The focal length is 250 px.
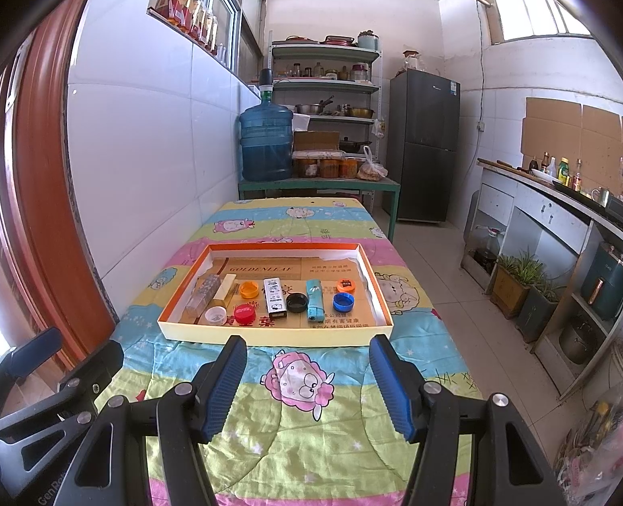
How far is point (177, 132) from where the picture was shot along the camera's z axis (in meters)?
0.497

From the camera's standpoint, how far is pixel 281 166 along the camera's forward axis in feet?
3.866

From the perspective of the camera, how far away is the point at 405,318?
1.082 feet

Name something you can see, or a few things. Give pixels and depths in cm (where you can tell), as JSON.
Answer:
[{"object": "shallow tray", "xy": [272, 334], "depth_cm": 27.0}, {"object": "teal lighter", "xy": [314, 302], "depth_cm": 34.0}, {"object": "clear case", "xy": [201, 294]}]

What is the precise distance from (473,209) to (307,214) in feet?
4.732

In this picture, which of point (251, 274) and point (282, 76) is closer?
point (251, 274)

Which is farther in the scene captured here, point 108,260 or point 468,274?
point 468,274

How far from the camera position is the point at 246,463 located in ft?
0.496

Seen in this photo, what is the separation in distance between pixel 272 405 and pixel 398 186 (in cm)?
119.1

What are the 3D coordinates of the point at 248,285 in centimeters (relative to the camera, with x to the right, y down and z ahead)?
(-9.9, 5.0, 37.8)

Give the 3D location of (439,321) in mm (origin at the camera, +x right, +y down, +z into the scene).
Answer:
(191, 99, 320)

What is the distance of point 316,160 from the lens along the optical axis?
1.199 metres

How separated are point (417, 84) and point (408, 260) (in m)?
1.536

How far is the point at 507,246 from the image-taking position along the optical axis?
3.494 feet

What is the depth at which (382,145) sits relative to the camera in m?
2.145

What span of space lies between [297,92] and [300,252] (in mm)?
2258

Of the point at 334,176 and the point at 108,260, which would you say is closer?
the point at 108,260

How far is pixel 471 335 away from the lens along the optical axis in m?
0.938
